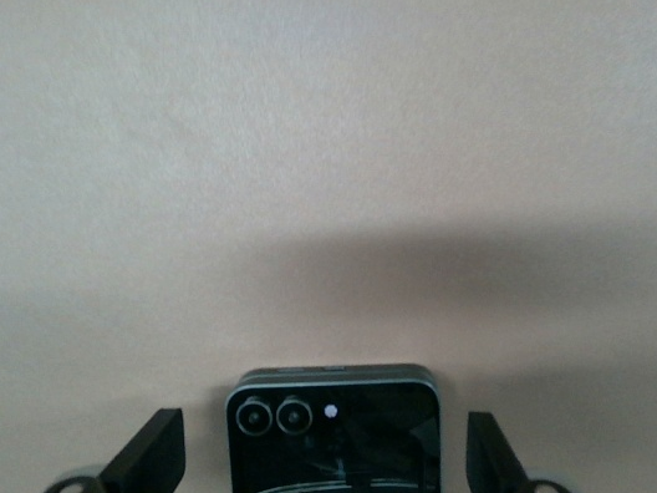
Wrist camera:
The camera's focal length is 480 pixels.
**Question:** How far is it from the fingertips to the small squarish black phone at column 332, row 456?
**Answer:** 1.0 centimetres in a straight line.

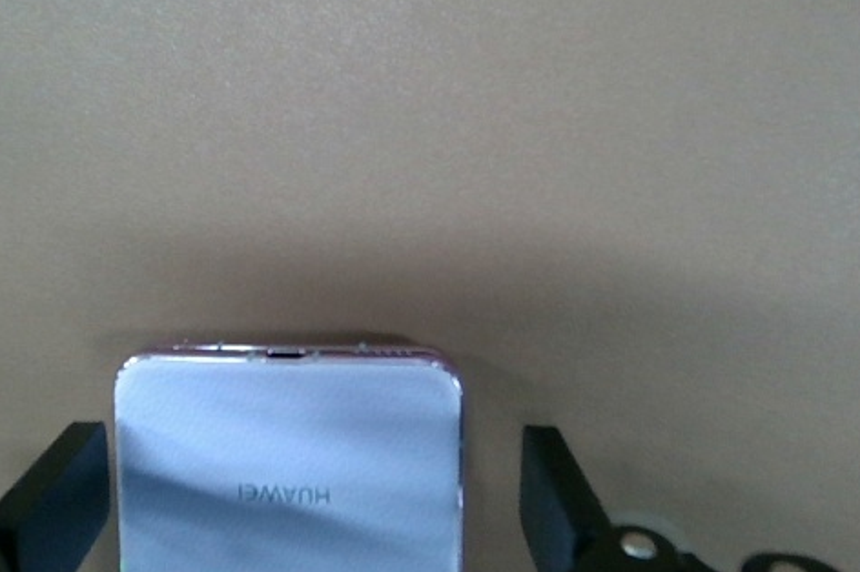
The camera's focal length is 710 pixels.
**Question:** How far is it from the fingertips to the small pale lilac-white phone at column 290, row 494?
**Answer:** 2.2 centimetres in a straight line.

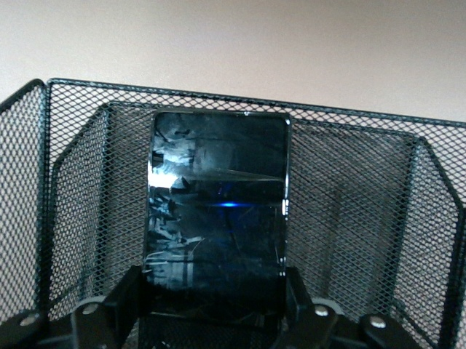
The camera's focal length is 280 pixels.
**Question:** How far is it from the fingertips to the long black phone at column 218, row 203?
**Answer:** 5.1 centimetres in a straight line.

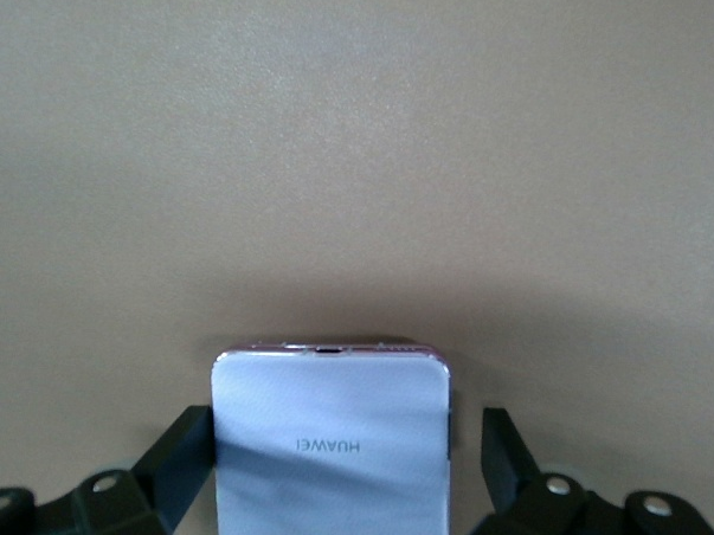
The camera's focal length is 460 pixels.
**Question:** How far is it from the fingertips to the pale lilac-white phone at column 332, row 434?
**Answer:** 2.7 centimetres in a straight line.

